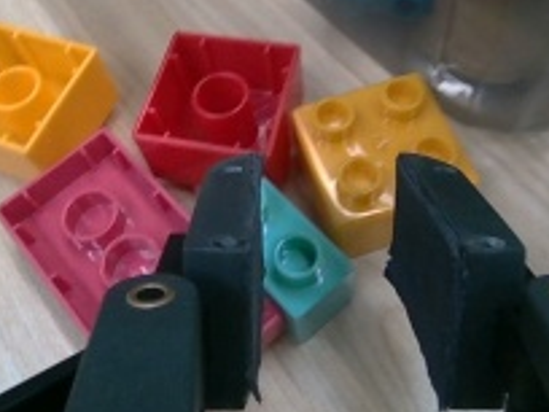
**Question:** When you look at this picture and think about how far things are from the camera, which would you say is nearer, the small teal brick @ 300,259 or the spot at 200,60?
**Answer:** The small teal brick @ 300,259

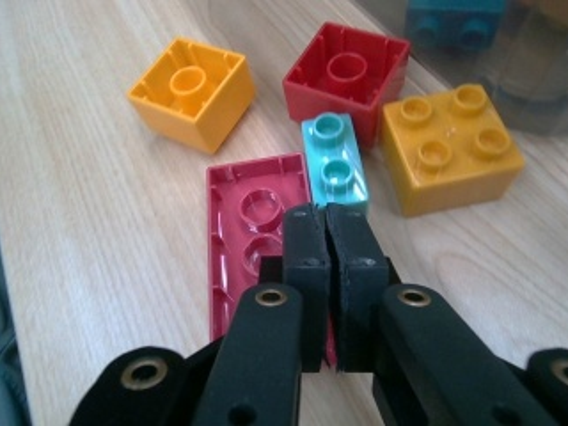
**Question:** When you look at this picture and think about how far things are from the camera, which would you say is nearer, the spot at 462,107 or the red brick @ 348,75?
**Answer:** The spot at 462,107

